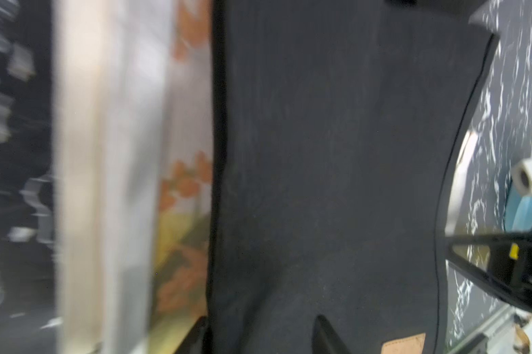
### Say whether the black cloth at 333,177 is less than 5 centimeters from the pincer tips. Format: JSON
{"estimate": false}

